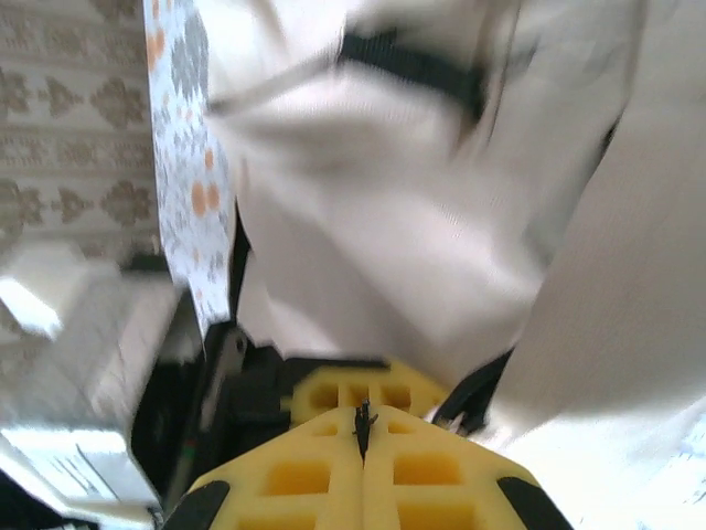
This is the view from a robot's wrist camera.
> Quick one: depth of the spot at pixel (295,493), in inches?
2.9 in
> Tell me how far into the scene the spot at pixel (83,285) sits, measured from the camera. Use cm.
9.8 cm
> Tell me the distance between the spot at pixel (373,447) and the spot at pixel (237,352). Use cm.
11.2 cm
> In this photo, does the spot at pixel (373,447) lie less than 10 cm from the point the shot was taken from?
Yes
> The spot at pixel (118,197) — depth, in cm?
62.3 cm
